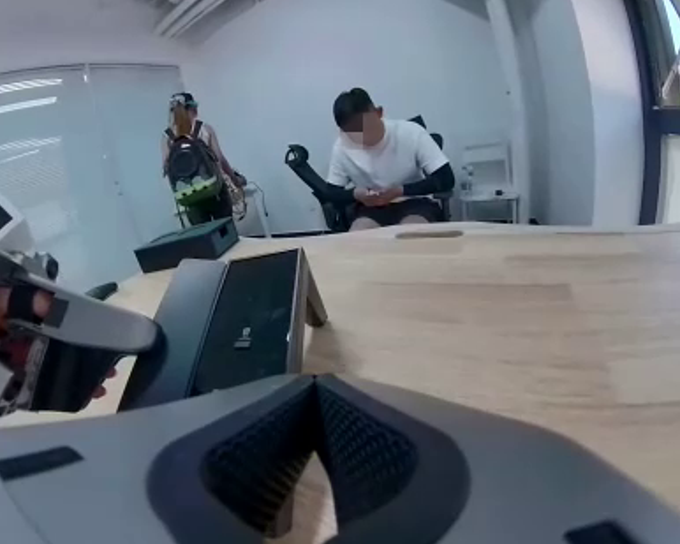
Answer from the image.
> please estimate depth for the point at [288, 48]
about 76.2 inches
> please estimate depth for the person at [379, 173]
about 47.3 inches
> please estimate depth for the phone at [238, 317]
about 7.0 inches
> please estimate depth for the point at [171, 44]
about 80.9 inches
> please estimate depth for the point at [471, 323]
about 9.3 inches
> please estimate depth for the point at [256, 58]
about 81.6 inches
